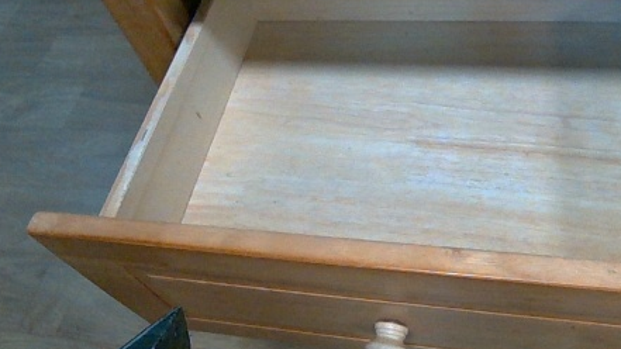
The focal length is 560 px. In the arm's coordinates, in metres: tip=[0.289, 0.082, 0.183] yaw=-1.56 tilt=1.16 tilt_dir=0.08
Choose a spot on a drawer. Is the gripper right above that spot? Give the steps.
Drawer: at (403, 262)
Where the gripper would land: below the picture
Error right in the picture ≈ -0.009 m
Error up in the picture ≈ 0.076 m
Picture right, in the arm's axes = (cos(yaw), sin(yaw)) = (cos(-1.56), sin(-1.56)) = (0.011, -1.000)
Picture up, in the arm's axes = (-sin(yaw), cos(yaw)) = (1.000, 0.011)
Move = error right × picture right + error up × picture up = -0.009 × (0.011, -1.000) + 0.076 × (1.000, 0.011) = (0.076, 0.010) m
Goal = tip + move = (0.289, 0.082) + (0.076, 0.010) = (0.365, 0.092) m
Length of the move = √(0.076² + 0.010²) = 0.077 m
Lined up (within 0.02 m)? 0.077 ≥ 0.02, so no
